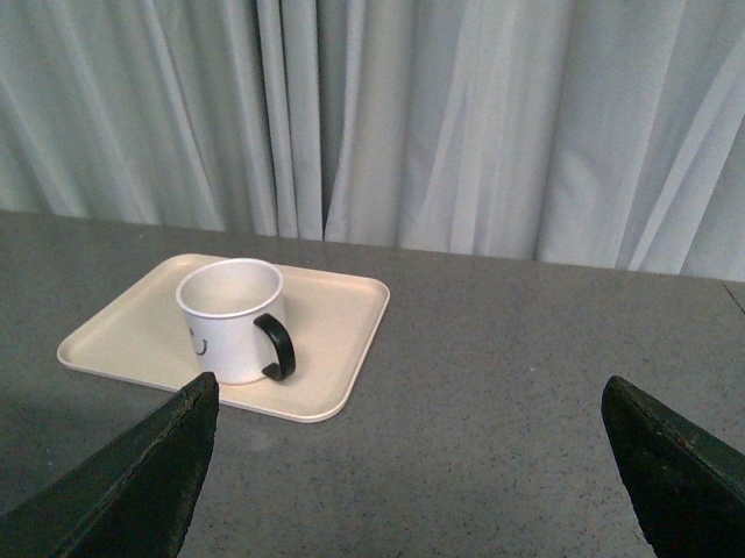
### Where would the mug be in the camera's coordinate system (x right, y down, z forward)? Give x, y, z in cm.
-12.2, 2.6, 39.4

